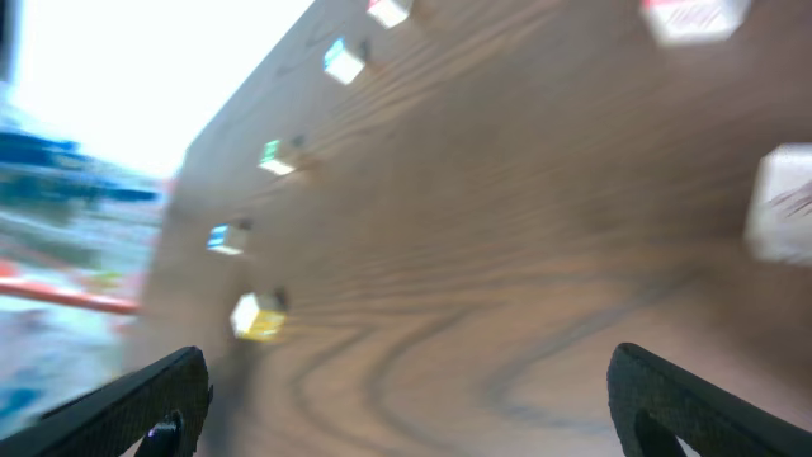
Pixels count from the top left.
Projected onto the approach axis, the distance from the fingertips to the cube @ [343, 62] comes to 38.6 centimeters.
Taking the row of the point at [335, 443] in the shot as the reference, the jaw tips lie above it.
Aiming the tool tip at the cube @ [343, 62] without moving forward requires 6.4 centimeters left and 4.9 centimeters up.
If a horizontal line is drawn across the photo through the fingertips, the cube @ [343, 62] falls above it.
